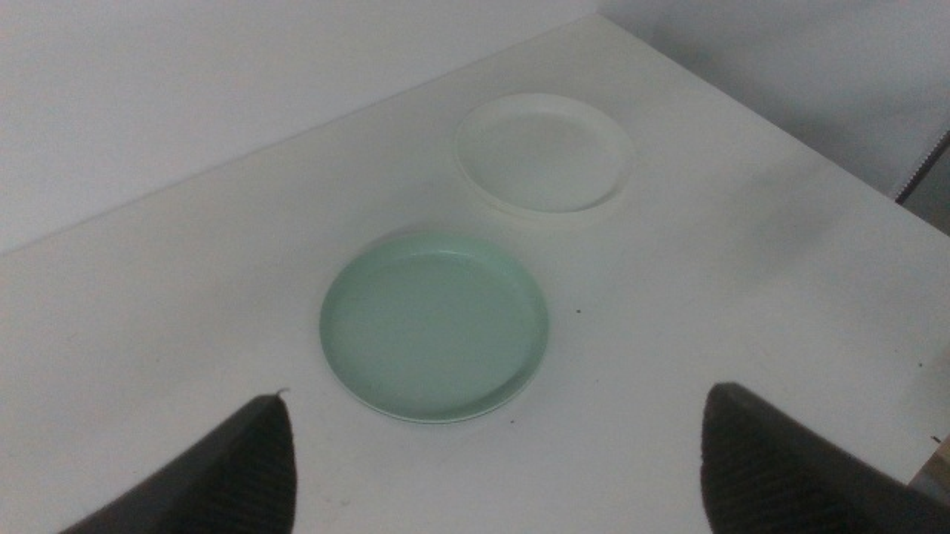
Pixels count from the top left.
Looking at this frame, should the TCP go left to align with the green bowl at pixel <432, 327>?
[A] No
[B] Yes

B

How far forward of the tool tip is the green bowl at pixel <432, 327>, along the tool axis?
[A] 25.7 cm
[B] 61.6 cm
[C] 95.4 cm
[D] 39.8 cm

D

